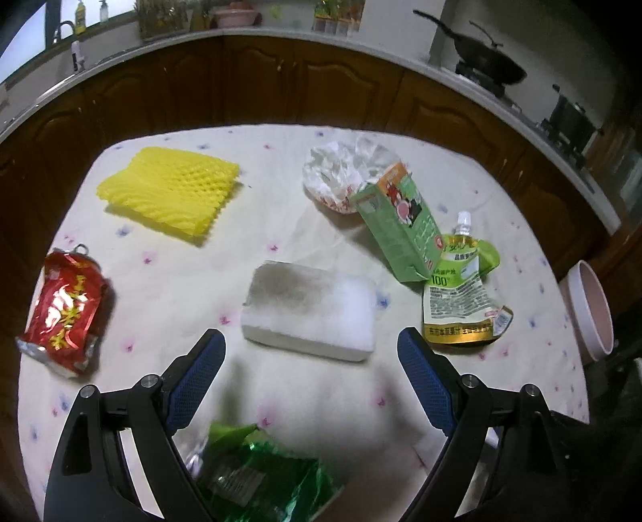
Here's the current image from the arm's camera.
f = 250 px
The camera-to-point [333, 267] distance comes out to 19.6 centimeters.
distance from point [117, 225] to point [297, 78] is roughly 93.4 centimeters
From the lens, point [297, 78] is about 78.6 centimeters away.
